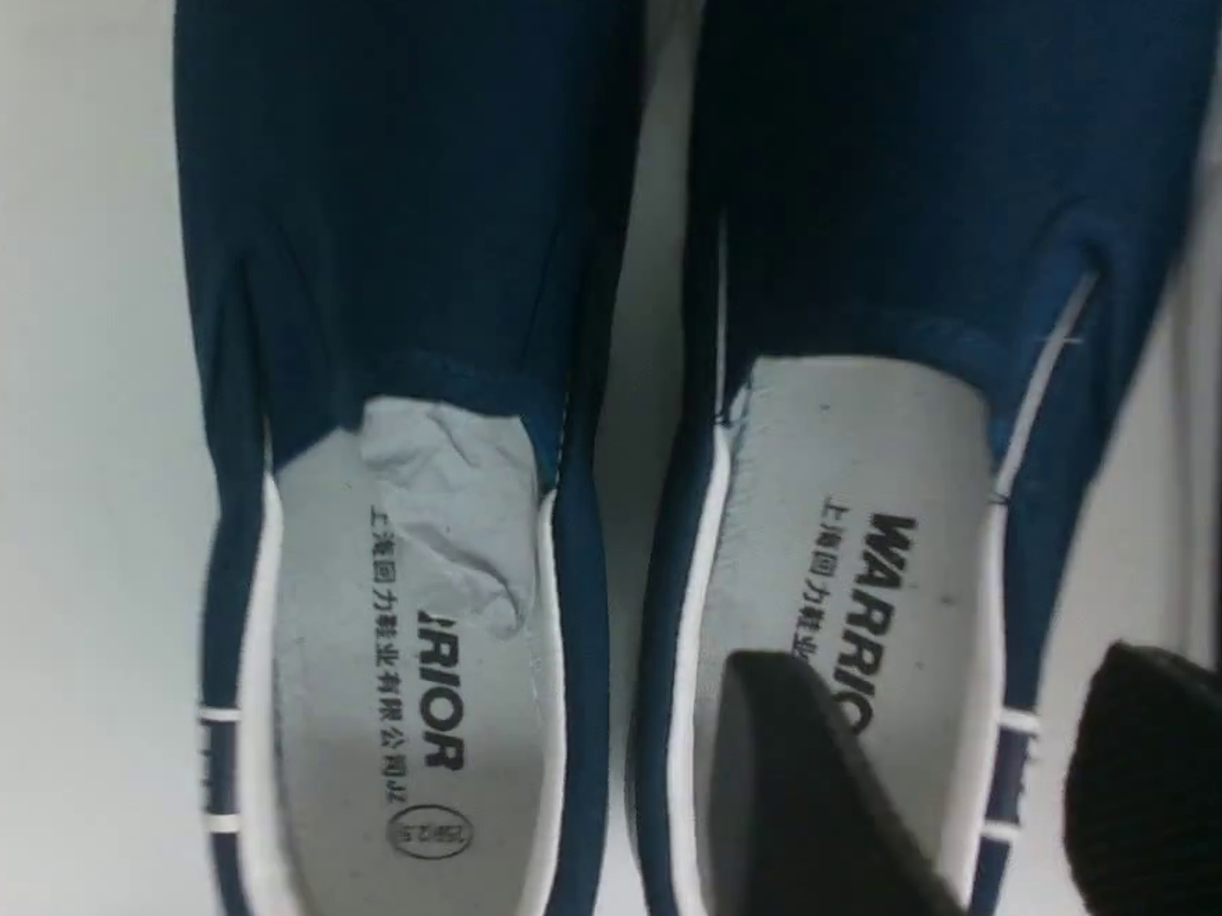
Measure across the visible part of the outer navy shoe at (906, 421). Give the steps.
Real size ≈ 7.5 cm
Opposite edges: (686, 400), (1105, 440)
Size in pixels = √((1105 − 686)² + (440 − 400)²) = 421 px
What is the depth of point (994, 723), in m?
0.20
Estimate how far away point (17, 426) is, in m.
0.28
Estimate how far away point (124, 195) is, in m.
0.27
